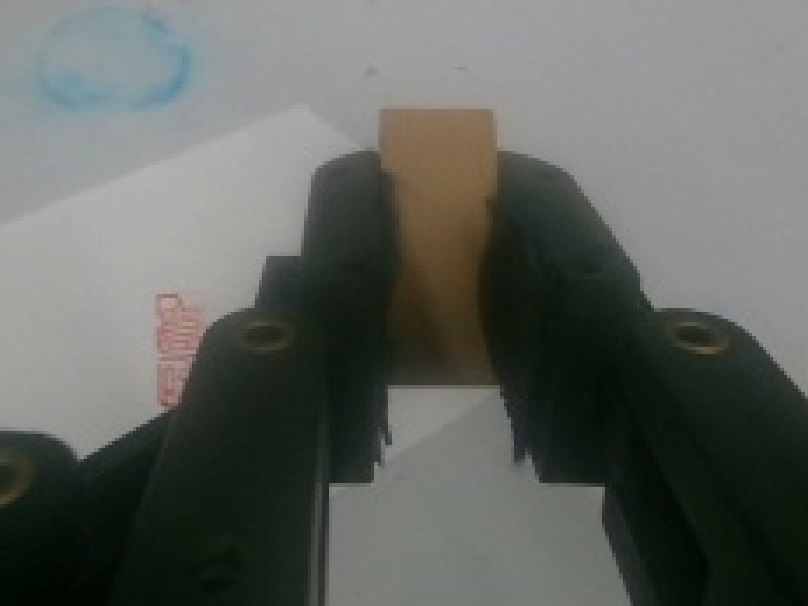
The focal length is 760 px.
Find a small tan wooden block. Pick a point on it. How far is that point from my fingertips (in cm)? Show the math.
Where the fingertips would meet: at (433, 240), depth ≈ 11.2 cm
Small tan wooden block: at (438, 141), depth ≈ 10.2 cm
Ahead = object depth - fingertip depth = 10.2 - 11.2 = -1.0 cm
Right of the fingertips ≈ 0.0 cm
Down from the fingertips ≈ -1.4 cm
Total distance = sqrt(ahead^2 + right^2 + down^2) = sqrt((-1.0)^2 + 0.0^2 + (-1.4)^2) = 1.7 cm
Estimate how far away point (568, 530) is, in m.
0.193
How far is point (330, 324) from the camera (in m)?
0.077
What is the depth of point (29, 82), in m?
0.240
